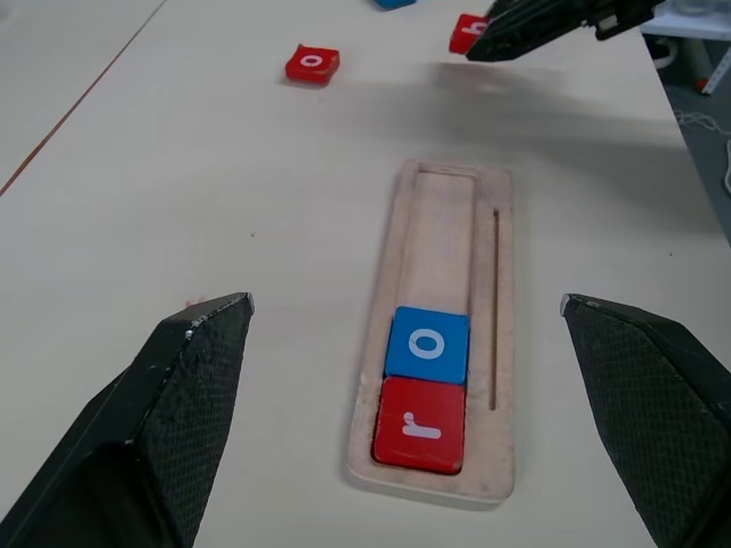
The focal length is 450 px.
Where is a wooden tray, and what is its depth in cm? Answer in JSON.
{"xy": [448, 250], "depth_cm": 20.9}
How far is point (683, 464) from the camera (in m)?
0.07
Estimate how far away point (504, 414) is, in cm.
16.5
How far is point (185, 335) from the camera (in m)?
0.07
